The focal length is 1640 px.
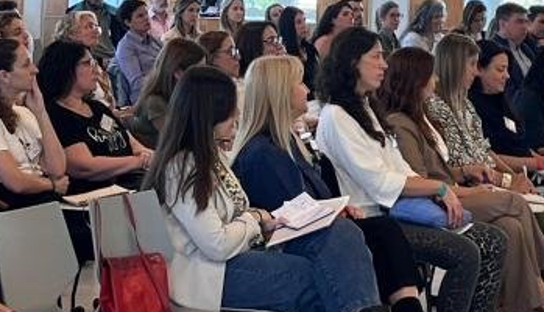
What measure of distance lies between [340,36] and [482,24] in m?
5.99

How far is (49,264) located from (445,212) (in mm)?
1841

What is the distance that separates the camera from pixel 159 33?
12.7 metres

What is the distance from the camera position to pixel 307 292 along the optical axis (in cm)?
496

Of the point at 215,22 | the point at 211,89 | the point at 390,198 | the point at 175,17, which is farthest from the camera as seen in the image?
the point at 215,22

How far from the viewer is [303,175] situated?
5527mm

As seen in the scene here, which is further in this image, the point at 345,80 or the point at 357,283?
the point at 345,80

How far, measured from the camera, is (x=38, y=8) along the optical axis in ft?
45.4

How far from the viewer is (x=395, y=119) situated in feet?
20.5

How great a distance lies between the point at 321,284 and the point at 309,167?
2.30ft

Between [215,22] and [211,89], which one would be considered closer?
[211,89]

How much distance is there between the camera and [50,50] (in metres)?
6.34

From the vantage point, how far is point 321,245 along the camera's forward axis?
4996 millimetres

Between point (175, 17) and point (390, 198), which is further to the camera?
point (175, 17)

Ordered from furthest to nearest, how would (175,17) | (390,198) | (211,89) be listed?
(175,17) → (390,198) → (211,89)

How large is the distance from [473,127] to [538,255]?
72 centimetres

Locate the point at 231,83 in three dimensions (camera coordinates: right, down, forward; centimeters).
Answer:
(-12, -22, 495)

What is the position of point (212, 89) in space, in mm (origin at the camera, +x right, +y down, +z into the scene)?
(-177, -198, 4913)

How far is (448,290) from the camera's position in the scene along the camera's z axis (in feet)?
18.9

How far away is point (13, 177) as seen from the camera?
19.0 ft

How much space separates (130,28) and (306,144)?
4.63m

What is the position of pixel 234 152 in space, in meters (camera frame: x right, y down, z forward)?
(-0.12, -0.01, 5.35)

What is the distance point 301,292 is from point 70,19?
431cm
